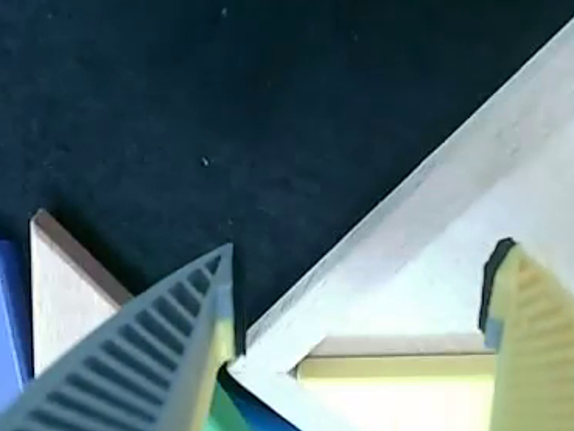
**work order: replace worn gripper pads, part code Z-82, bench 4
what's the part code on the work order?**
Z-82

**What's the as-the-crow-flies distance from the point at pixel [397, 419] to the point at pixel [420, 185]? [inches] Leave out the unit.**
2.2

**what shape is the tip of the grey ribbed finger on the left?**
it tapers to a point.

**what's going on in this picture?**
two ribbed gripper fingers reach over a dark surface with pale wooden pieces and some blue, green and yellow ones along the lower part of the view.

